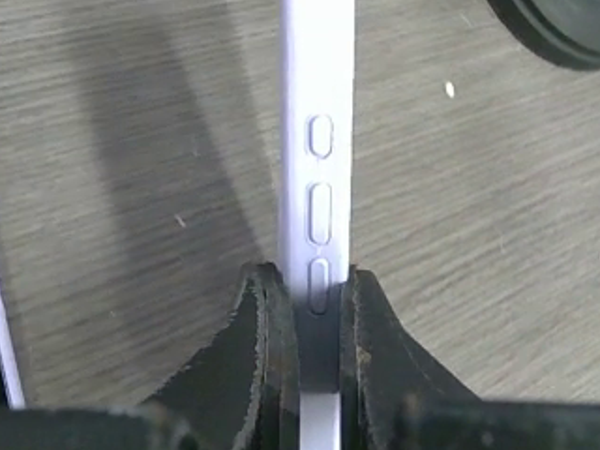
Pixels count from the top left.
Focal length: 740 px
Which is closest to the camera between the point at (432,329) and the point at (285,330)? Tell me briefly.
the point at (285,330)

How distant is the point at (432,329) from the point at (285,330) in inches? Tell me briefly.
Close to 6.1 in.

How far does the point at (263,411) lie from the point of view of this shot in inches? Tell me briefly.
Looks like 3.1 in.

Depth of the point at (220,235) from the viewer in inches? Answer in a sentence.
I'd estimate 8.8 in.

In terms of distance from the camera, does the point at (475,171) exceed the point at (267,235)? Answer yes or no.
Yes.

